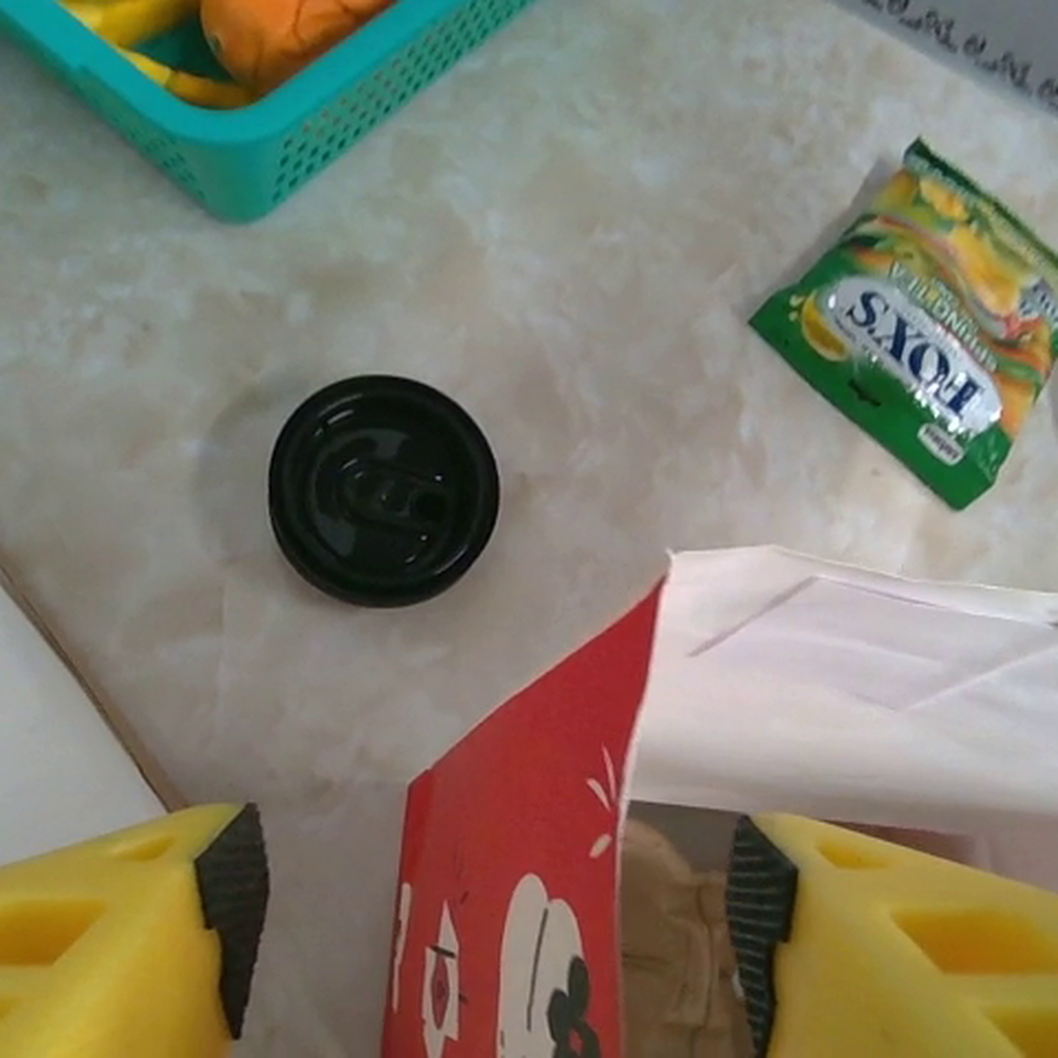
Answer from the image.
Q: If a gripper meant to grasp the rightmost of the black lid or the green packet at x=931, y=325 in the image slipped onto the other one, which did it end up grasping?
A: the black lid
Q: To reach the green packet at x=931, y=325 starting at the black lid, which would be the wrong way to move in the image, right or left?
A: left
